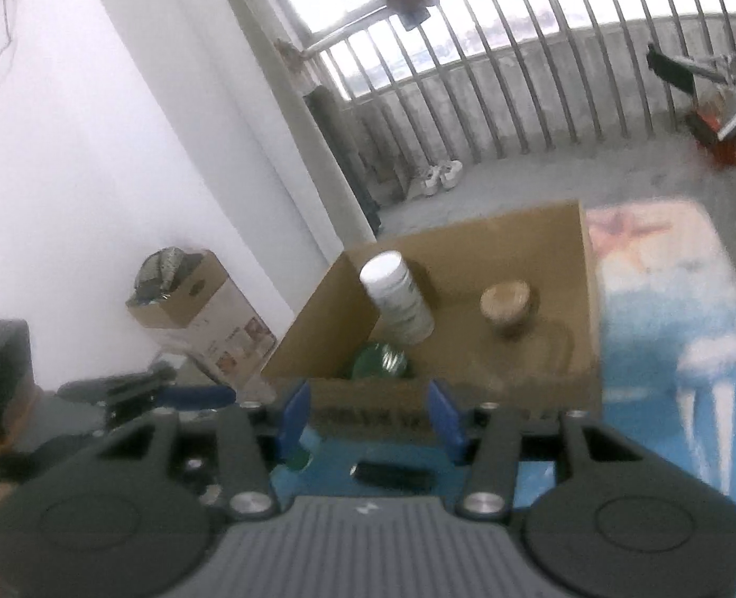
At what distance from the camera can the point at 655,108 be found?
1488 millimetres

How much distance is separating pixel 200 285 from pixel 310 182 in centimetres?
56.6

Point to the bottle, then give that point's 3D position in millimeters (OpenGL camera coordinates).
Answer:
(397, 297), at (35, 1, -469)

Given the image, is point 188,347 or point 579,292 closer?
point 579,292

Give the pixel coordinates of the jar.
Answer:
[507, 302]

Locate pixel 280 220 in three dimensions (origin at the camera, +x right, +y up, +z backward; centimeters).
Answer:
(-32.5, 29.2, -142.1)

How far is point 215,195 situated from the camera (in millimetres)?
1228

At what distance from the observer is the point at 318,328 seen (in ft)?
1.57

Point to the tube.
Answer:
(391, 476)

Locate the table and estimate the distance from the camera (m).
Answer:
(679, 368), 0.289 m

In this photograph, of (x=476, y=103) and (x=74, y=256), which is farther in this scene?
(x=476, y=103)

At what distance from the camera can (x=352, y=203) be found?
4.927ft

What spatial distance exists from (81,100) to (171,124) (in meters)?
0.64

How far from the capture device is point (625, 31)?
1289mm

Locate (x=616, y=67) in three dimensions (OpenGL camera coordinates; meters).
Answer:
(1.272, 1.183, -1.461)

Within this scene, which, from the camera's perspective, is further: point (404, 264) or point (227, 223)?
point (227, 223)

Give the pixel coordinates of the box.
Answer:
[521, 389]

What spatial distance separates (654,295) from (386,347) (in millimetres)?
328

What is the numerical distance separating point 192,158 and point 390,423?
114.7 cm

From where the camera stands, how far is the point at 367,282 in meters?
0.47

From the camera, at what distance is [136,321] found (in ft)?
5.13

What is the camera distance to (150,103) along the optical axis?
104.1 centimetres
